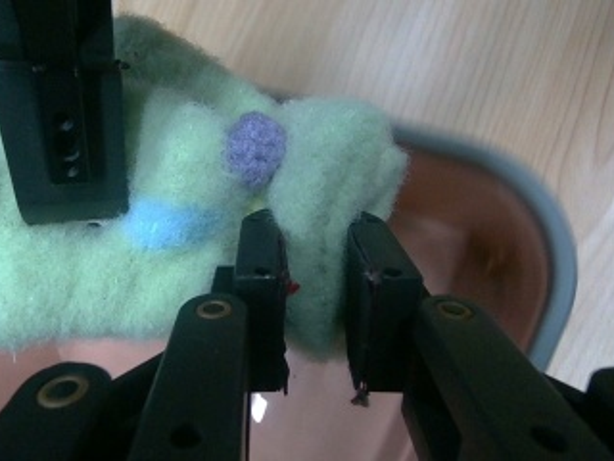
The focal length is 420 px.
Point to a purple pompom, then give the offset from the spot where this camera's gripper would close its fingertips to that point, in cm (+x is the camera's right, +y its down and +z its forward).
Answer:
(254, 146), offset (-1.3, -2.6, -1.7)

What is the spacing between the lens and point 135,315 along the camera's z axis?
9.4 centimetres

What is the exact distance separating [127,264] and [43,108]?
1.50 inches

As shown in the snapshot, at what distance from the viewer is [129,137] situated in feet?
0.300

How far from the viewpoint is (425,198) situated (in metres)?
0.178

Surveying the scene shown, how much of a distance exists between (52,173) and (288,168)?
49 millimetres

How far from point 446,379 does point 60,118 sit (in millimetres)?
77

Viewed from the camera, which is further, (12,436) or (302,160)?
(302,160)

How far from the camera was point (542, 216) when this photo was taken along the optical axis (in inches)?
4.35

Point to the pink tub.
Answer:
(486,221)

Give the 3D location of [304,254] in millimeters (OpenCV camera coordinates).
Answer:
(-1, 5, 95)

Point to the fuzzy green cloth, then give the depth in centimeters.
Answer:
[181,181], 9.3 centimeters

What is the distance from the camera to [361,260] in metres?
0.082

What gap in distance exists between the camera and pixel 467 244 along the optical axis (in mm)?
195

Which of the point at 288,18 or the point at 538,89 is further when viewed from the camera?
the point at 288,18

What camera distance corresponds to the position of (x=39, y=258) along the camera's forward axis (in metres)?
0.087

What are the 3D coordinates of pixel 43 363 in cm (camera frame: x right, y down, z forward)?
(-17.3, 8.8, 25.6)

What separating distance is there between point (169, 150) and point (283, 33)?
19.9 centimetres

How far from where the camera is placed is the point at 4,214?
0.097 m

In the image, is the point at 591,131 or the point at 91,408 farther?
the point at 591,131
